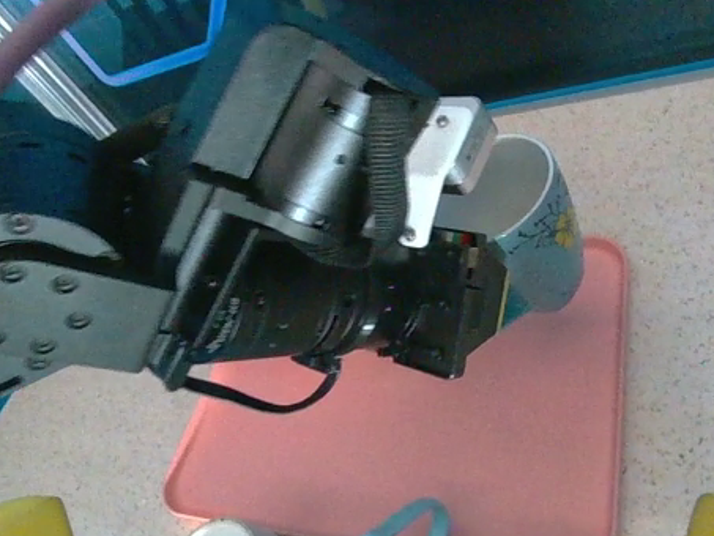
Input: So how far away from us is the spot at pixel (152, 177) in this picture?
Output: 20.4 centimetres
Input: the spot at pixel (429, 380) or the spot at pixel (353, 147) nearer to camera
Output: the spot at pixel (353, 147)
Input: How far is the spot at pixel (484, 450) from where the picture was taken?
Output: 43.4 centimetres
